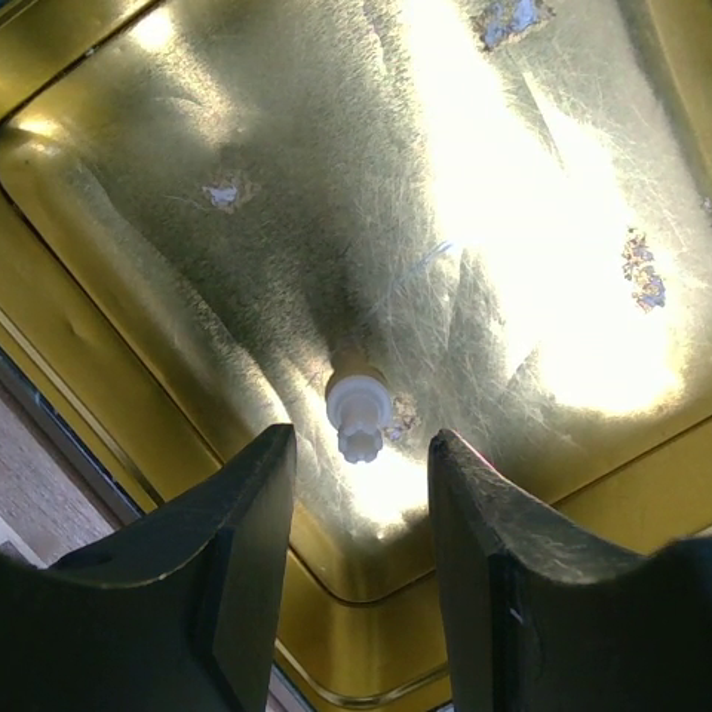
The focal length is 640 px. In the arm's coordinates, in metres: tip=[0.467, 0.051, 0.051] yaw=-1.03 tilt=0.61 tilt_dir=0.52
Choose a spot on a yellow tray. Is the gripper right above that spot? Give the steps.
Yellow tray: at (585, 208)
Spot straight below the gripper: (357, 429)
Offset right in the image ≈ 0.061 m
Offset up in the image ≈ 0.052 m
Image right, in the arm's axes = (cos(yaw), sin(yaw)) = (cos(-1.03), sin(-1.03)) = (0.515, -0.857)
Image up, in the arm's axes = (-sin(yaw), cos(yaw)) = (0.857, 0.515)
Move = offset right × image right + offset up × image up = 0.061 × (0.515, -0.857) + 0.052 × (0.857, 0.515) = (0.076, -0.025) m
Goal = tip + move = (0.467, 0.051) + (0.076, -0.025) = (0.543, 0.026) m
Length of the move = √(0.076² + (-0.025)²) = 0.080 m
Lined up (within 0.02 m)? 0.080 ≥ 0.02, so no
